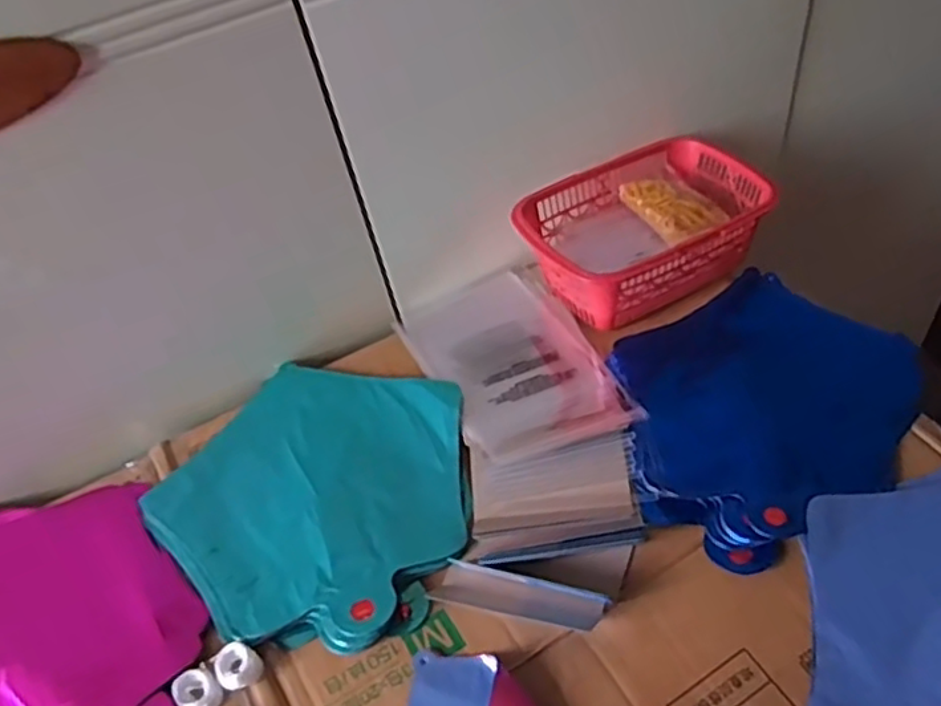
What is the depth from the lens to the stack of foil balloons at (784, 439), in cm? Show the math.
Edge pixels: (639, 510), (919, 355)
Actual size parallel to the image plane ≈ 25.1 cm
Size in pixels = √((919 - 639)² + (510 - 355)²) = 320 px
Focal length ≈ 770 px
Depth = focal length × actual size / size in pixels = 770 × 25.1 / 320 = 60.4 cm
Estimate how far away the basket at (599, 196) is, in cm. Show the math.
Edge pixels: (547, 283), (764, 175)
Actual size parallel to the image plane ≈ 21.8 cm
Size in pixels = √((764 - 547)² + (283 - 175)²) = 242 px
Depth = focal length × actual size / size in pixels = 770 × 21.8 / 242 = 69.4 cm
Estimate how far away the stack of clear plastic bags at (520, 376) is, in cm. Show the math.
Edge pixels: (465, 286), (569, 444)
Actual size parallel to the image plane ≈ 16.1 cm
Size in pixels = √((569 - 465)² + (444 - 286)²) = 189 px
Depth = focal length × actual size / size in pixels = 770 × 16.1 / 189 = 65.6 cm
